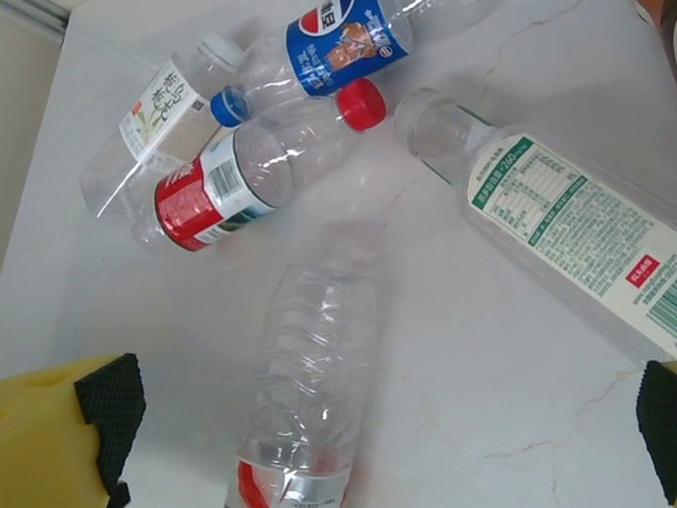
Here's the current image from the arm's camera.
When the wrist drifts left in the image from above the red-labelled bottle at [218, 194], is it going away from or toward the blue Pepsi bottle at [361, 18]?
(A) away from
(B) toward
(A) away from
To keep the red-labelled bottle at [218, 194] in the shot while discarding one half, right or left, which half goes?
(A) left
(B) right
(B) right
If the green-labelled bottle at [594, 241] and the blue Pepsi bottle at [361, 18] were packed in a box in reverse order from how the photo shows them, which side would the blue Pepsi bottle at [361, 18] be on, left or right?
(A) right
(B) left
(A) right
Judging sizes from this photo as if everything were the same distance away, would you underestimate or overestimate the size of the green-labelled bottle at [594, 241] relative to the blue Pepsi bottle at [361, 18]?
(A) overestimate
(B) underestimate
(A) overestimate
